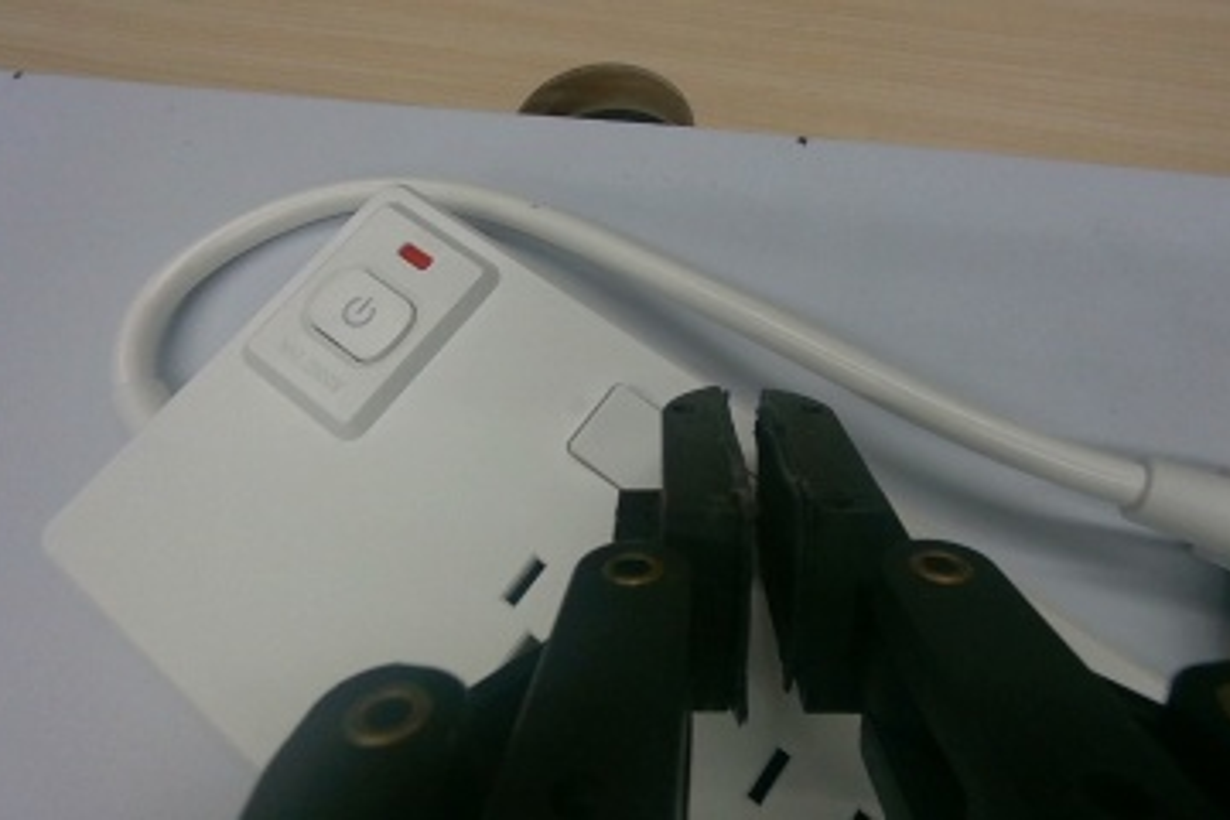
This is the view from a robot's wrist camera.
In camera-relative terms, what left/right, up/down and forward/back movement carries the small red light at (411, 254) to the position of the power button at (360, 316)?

0.3 inches to the left, 0.4 inches down, 0.2 inches back

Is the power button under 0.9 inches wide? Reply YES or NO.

YES

